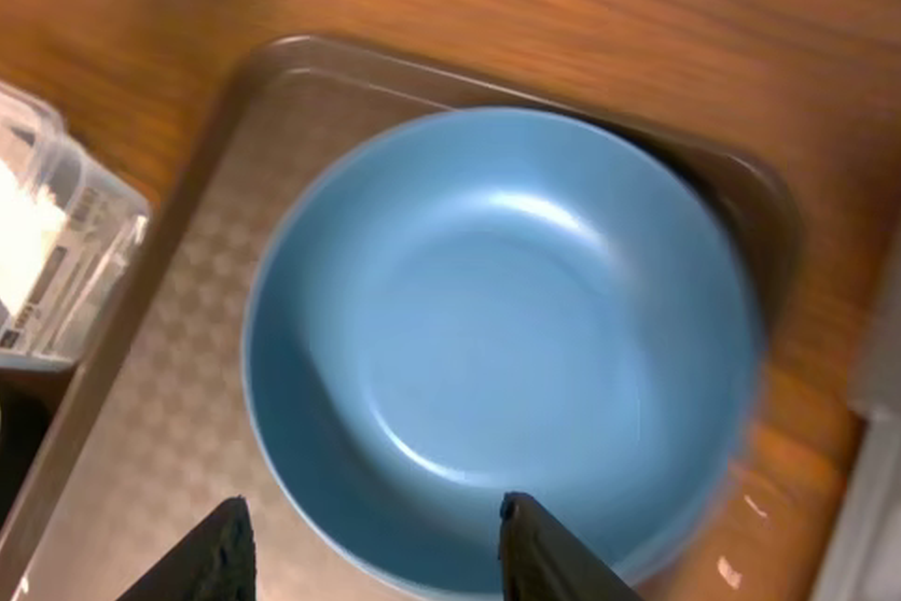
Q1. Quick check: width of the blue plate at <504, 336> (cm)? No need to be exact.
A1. About 20 centimeters

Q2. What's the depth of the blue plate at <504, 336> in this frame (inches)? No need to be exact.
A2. About 11 inches

